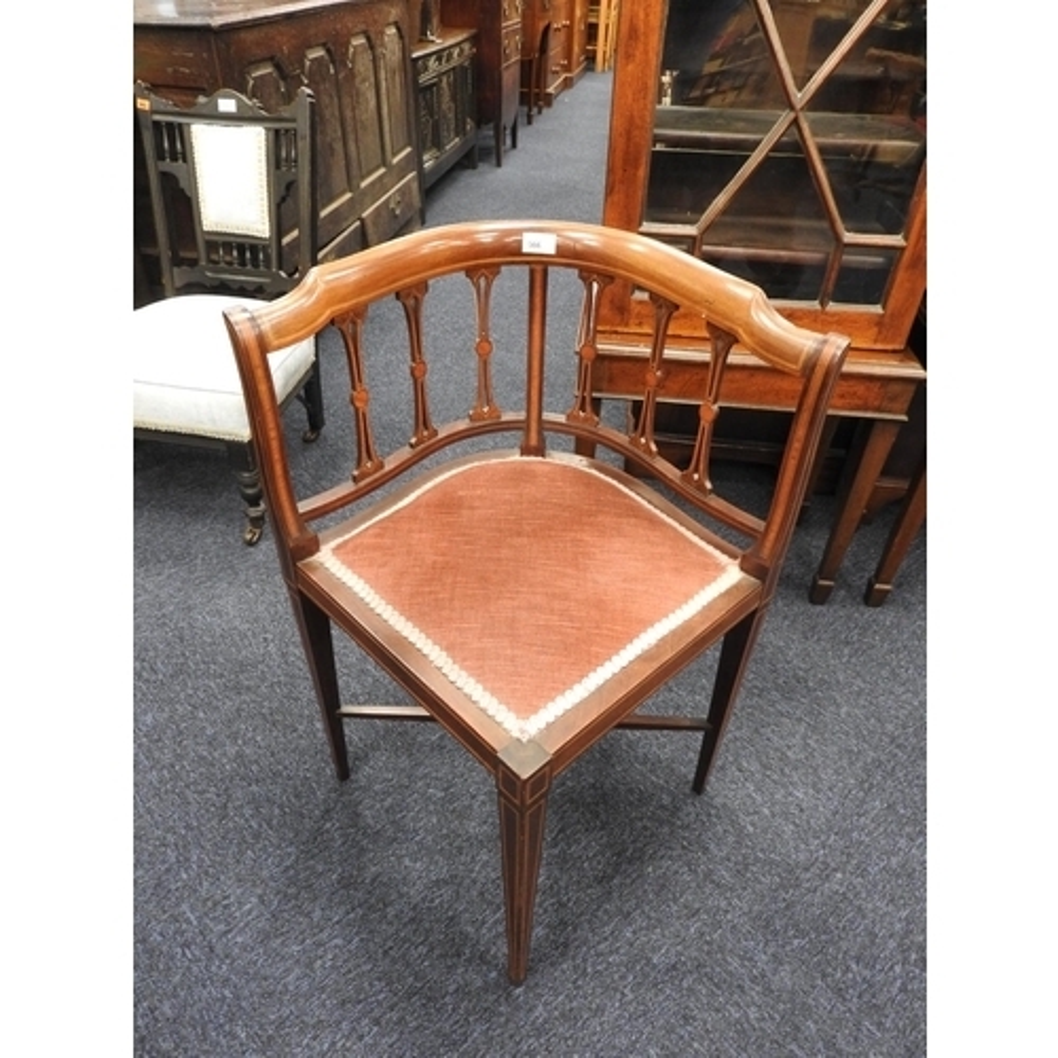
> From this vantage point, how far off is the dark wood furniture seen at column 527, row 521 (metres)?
1.264
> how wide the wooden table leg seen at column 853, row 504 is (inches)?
1.6
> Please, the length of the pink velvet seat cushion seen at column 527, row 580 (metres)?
0.519
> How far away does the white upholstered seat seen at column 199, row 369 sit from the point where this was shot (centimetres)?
181.3
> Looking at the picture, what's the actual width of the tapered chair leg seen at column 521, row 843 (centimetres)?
4.8
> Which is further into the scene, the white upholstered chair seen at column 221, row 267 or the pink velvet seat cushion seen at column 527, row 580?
white upholstered chair
